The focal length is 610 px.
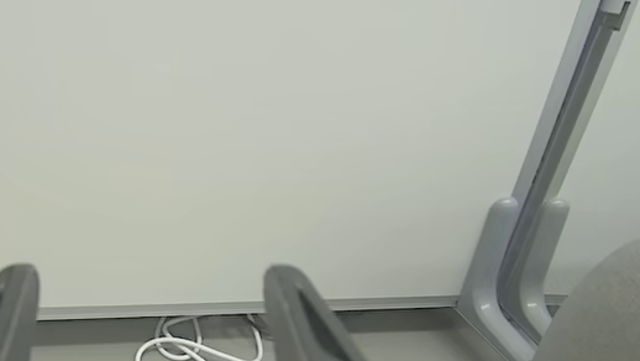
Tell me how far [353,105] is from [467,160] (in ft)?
0.611

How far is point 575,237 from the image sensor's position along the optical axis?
98.6cm

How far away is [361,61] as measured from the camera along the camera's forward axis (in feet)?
2.444

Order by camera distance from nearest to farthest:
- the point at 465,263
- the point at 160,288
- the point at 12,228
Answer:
the point at 12,228 < the point at 160,288 < the point at 465,263

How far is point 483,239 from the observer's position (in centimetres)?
92.8

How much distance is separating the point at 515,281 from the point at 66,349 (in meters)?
0.663

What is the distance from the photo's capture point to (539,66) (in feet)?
2.737

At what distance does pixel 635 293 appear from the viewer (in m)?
0.603

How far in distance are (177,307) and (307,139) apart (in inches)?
11.25

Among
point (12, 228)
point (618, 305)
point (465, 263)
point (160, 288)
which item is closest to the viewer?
point (618, 305)

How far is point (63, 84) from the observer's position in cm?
63.0

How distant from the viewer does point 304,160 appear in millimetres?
774

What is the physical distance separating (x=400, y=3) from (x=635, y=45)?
324 millimetres

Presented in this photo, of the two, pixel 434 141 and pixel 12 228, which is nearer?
pixel 12 228

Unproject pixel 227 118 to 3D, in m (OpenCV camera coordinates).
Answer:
(-0.108, -0.074, 0.716)

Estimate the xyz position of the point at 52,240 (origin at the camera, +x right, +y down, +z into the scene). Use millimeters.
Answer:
(-327, 72, 697)

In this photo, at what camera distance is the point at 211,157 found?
72.8 centimetres

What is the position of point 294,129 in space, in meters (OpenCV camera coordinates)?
(-0.032, -0.061, 0.752)

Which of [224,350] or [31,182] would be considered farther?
[224,350]

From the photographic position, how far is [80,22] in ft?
2.006

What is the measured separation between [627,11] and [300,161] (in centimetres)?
42.4

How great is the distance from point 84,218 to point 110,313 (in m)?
0.151

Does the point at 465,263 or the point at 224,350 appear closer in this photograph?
the point at 224,350
